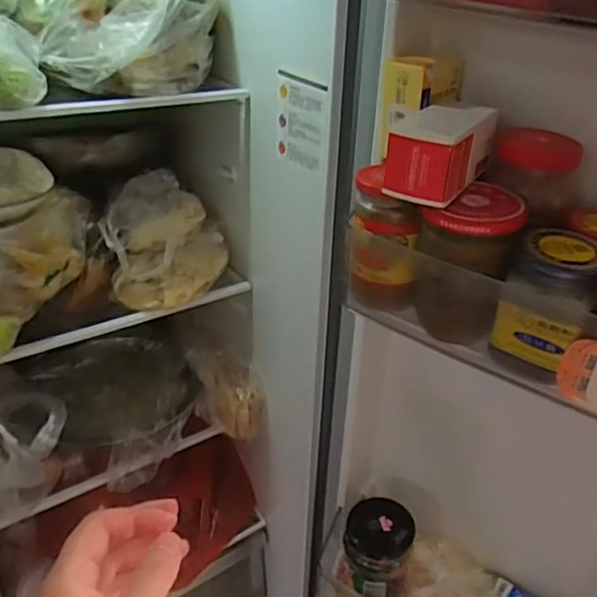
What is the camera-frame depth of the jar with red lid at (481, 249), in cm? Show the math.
Edge pixels: (488, 182), (436, 339)
Real size across the line of sight ≈ 13.9 cm
Apparent size = √((488 - 436)² + (339 - 182)²) = 165 px
Focal length ≈ 600 px
Depth = focal length · real size / apparent size = 600 · 13.9 / 165 = 50.5 cm
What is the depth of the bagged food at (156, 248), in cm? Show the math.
Edge pixels: (164, 168), (164, 309)
Real size across the line of sight ≈ 19.5 cm
Apparent size = 309 - 168 = 141 px
Depth = focal length · real size / apparent size = 600 · 19.5 / 141 = 83.0 cm
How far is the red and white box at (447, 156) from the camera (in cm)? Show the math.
Edge pixels: (386, 155), (489, 155)
Real size across the line of sight ≈ 8.4 cm
Apparent size = 489 - 386 = 103 px
Depth = focal length · real size / apparent size = 600 · 8.4 / 103 = 48.9 cm
